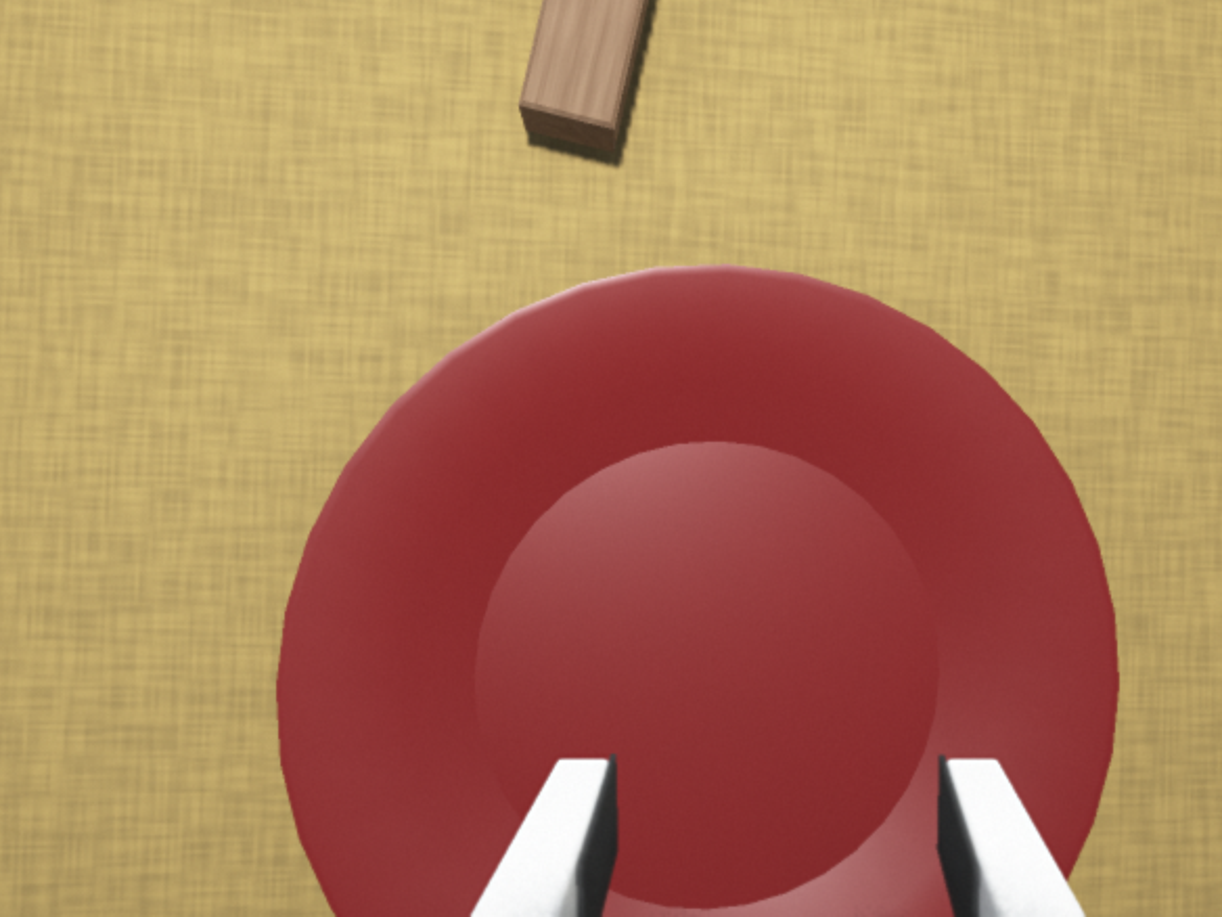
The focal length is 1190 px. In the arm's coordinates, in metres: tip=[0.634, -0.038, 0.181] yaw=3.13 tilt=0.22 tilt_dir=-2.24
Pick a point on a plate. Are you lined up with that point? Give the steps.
Plate: at (693, 608)
Spot straight below the gripper: (668, 560)
Gap right in the image: about 0.008 m
Gap up in the image: about -0.015 m
Image right, in the arm's axes = (cos(yaw), sin(yaw)) = (cos(3.13), sin(3.13)) = (-1.000, 0.012)
Image up, in the arm's axes = (-sin(yaw), cos(yaw)) = (-0.012, -1.000)
Move = gap right * image right + gap up * image up = 0.008 * (-1.000, 0.012) + (-0.015) * (-0.012, -1.000) = (-0.008, 0.015) m
Goal = tip + move = (0.634, -0.038) + (-0.008, 0.015) = (0.626, -0.023) m
Length of the move = sqrt((-0.008)^2 + 0.015^2) = 0.017 m
Lined up (within 0.02 m)? 0.017 < 0.02, so yes
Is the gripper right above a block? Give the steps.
Block: at (586, 34)
Spot straight below the gripper: (668, 560)
Gap right in the image: about -0.026 m
Gap up in the image: about 0.158 m
Image right, in the arm's axes = (cos(yaw), sin(yaw)) = (cos(3.13), sin(3.13)) = (-1.000, 0.012)
Image up, in the arm's axes = (-sin(yaw), cos(yaw)) = (-0.012, -1.000)
Move = gap right * image right + gap up * image up = -0.026 * (-1.000, 0.012) + 0.158 * (-0.012, -1.000) = (0.024, -0.158) m
Goal = tip + move = (0.634, -0.038) + (0.024, -0.158) = (0.658, -0.196) m
Length of the move = sqrt(0.024^2 + (-0.158)^2) = 0.160 m
Lined up (within 0.02 m)? 0.160 >= 0.02, so no
